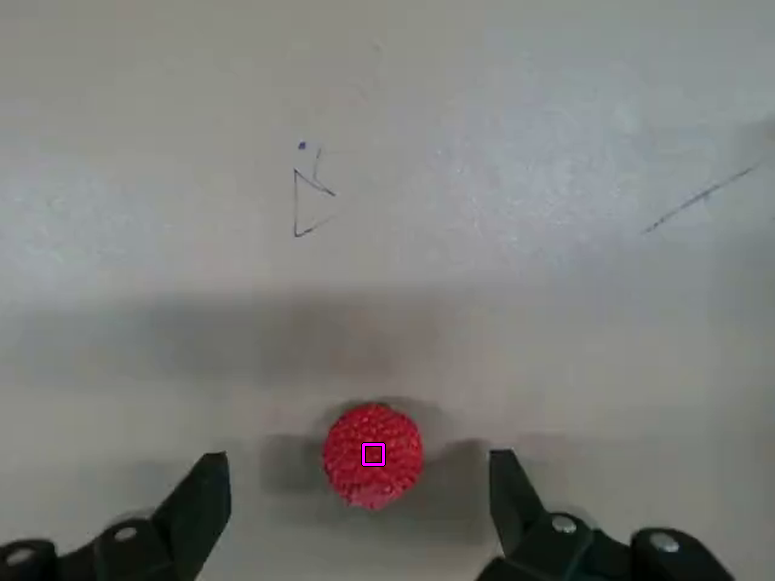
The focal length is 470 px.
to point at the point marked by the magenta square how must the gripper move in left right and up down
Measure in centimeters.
0.4 cm to the right; 0.7 cm up

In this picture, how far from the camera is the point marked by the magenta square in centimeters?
14.2 cm

